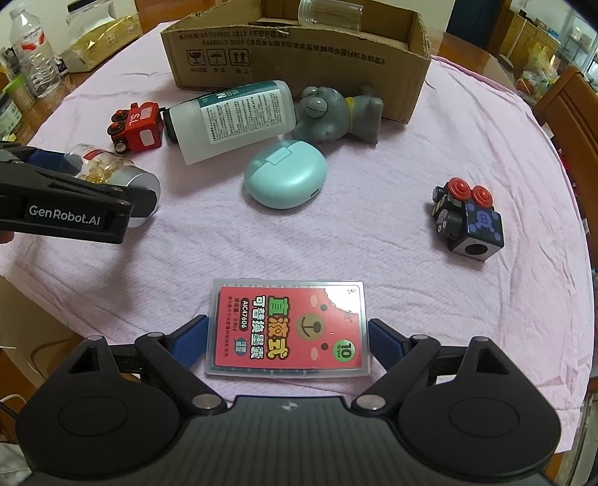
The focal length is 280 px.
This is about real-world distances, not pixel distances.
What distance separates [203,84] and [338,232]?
21.5 cm

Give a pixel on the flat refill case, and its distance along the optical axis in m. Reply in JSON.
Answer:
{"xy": [290, 333], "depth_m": 0.132}

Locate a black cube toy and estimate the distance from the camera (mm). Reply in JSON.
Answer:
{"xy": [467, 224], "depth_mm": 156}

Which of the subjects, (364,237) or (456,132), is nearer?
(364,237)

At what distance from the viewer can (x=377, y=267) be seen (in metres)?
0.172

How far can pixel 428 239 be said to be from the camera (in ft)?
0.595

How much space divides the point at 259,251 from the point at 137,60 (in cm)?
39.2

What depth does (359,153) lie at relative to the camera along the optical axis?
0.694 ft

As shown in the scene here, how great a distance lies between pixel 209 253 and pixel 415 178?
168 mm

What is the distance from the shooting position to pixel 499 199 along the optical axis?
0.643ft

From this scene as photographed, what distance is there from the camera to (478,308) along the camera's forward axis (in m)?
0.160

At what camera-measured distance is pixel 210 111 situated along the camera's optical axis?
0.156m

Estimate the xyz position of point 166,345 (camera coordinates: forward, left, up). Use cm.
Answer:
(9.8, 4.8, -3.5)

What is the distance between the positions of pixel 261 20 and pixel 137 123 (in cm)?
31.2

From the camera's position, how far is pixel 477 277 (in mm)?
169

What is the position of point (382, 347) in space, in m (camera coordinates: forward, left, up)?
(0.116, -0.042, -0.041)

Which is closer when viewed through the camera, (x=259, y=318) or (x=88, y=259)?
(x=259, y=318)

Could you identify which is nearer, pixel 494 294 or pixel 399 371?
pixel 399 371

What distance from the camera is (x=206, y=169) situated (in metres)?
0.203
